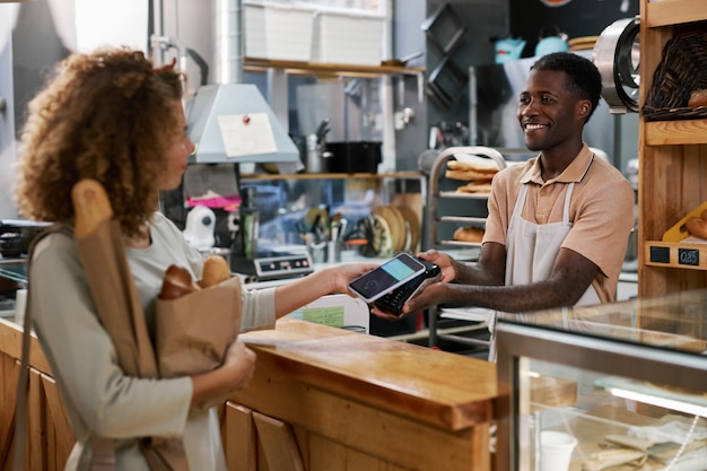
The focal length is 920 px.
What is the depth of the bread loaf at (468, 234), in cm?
515.4
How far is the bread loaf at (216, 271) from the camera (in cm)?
165.0
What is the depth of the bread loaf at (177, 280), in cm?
154.5
